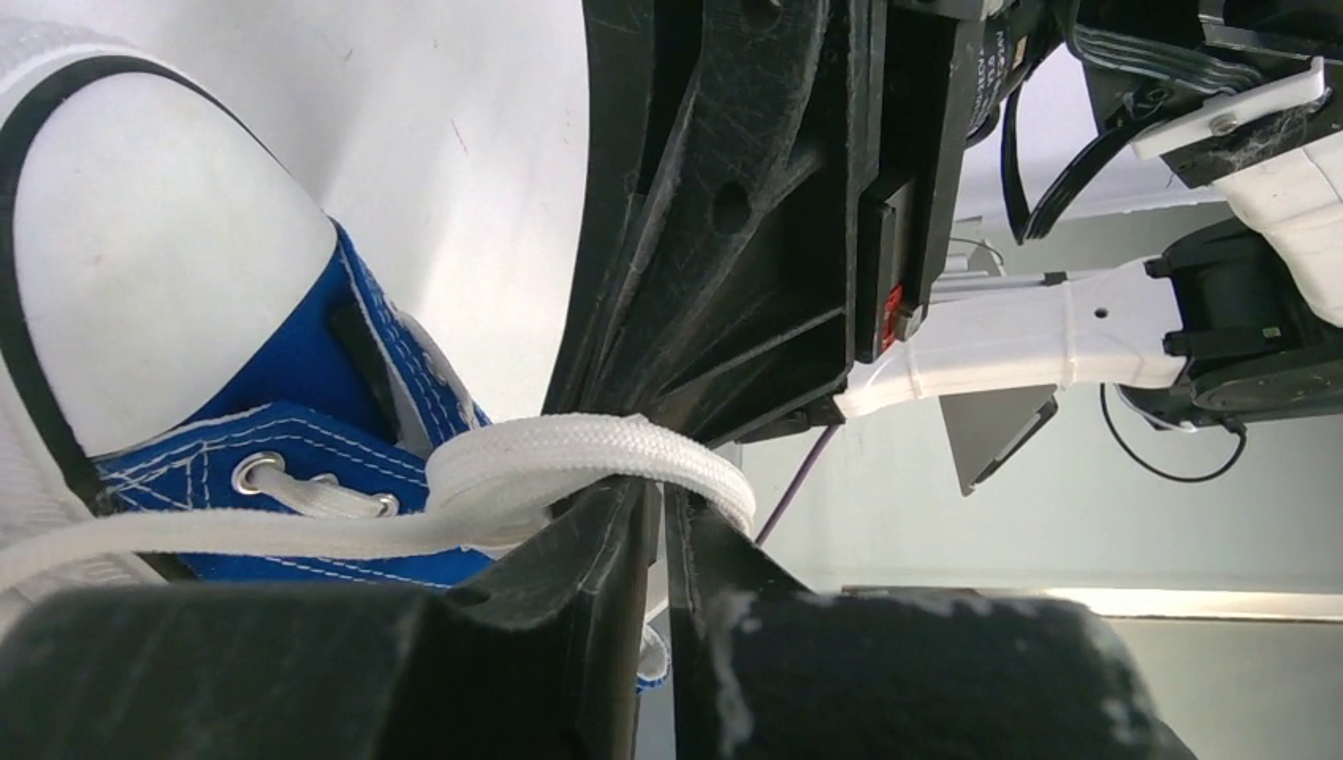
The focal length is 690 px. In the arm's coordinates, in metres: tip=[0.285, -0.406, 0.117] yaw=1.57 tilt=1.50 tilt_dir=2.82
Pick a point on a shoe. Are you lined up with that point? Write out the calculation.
Shoe: pixel (249, 439)
Spot straight below the gripper: (412, 476)
Error right in the image ≈ -0.041 m
Error up in the image ≈ -0.002 m
Image right, in the arm's axes = (cos(yaw), sin(yaw)) = (cos(1.57), sin(1.57)) = (0.001, 1.000)
Image up, in the arm's axes = (-sin(yaw), cos(yaw)) = (-1.000, 0.001)
Move = error right × image right + error up × image up = -0.041 × (0.001, 1.000) + (-0.002) × (-1.000, 0.001) = (0.002, -0.041) m
New position = tip + move = (0.285, -0.406) + (0.002, -0.041) = (0.287, -0.447) m
Length of the move = √(0.002² + (-0.041)²) = 0.041 m
Lined up (within 0.02 m)? 0.041 ≥ 0.02, so no
